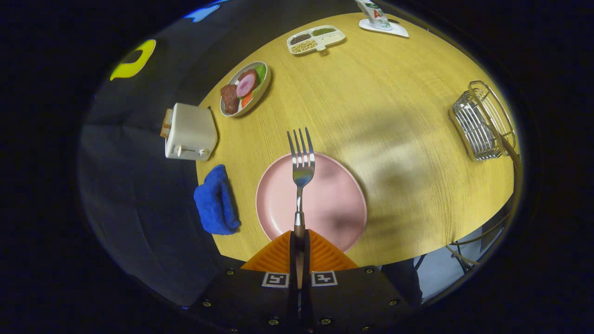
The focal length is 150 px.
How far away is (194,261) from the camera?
497 millimetres

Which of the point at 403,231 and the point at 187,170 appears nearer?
the point at 403,231

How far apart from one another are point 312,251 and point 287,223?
17.4cm

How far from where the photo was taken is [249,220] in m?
0.32

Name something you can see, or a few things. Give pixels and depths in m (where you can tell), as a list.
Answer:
- white coaster (394, 28)
- pink plate (334, 203): 0.225 m
- round wooden table (371, 106): 0.206 m
- carton (375, 9)

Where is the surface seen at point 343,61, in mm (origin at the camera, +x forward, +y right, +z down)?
(230, 91, -273)

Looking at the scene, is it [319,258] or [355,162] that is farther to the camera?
[355,162]

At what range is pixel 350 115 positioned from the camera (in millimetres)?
224

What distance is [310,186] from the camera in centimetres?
24.7

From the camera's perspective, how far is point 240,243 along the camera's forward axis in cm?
34.6

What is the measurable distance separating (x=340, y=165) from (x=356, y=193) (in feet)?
0.17

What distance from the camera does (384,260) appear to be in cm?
17.5

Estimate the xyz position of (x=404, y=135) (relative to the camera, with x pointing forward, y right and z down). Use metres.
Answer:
(0.180, 0.154, -0.064)

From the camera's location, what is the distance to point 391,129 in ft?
0.62

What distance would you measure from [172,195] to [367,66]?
0.99m

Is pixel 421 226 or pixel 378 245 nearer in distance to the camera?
pixel 421 226

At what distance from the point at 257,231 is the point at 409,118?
1.273 ft

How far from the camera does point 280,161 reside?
0.25m
